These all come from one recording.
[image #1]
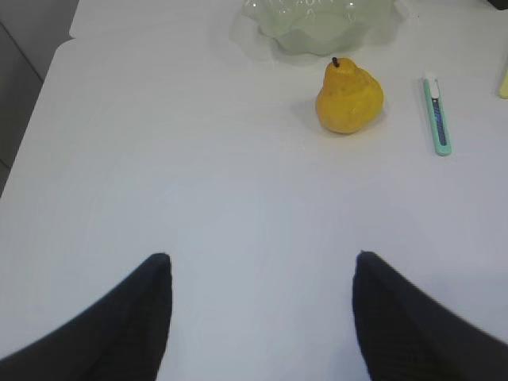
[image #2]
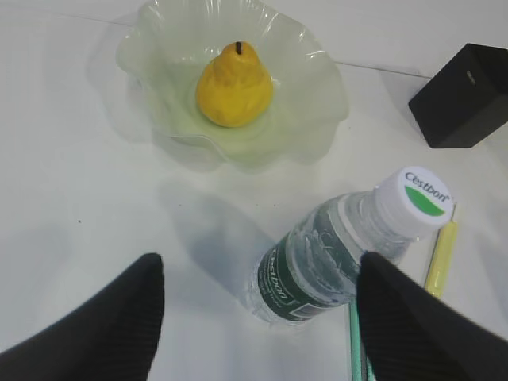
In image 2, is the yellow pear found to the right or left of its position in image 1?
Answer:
left
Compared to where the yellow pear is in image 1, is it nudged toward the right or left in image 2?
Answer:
left
